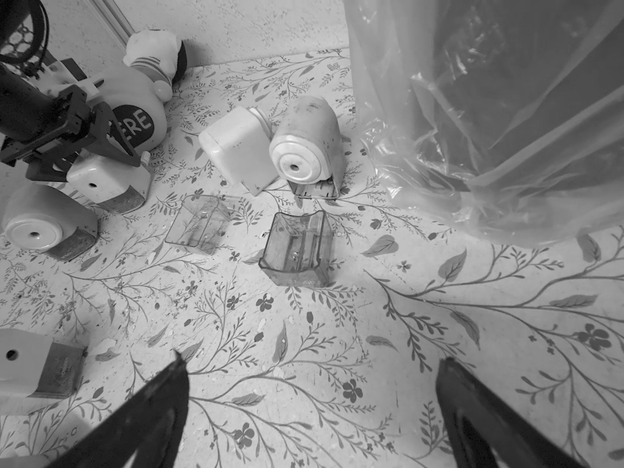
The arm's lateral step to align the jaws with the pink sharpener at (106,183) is 277 millimeters to the left.
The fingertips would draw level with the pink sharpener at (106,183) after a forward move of 269 millimeters.
